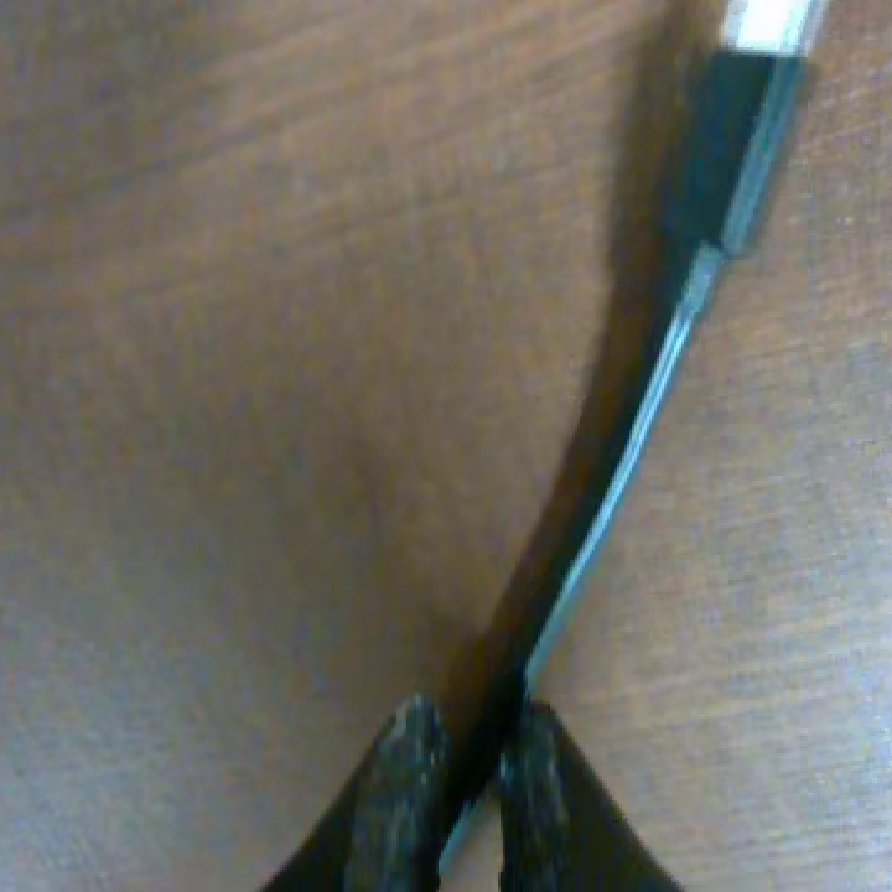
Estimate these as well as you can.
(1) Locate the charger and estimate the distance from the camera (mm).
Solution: (x=620, y=459), 94 mm
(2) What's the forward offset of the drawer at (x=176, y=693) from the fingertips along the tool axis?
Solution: I'd need a view that shows the drawer, and this one doesn't.
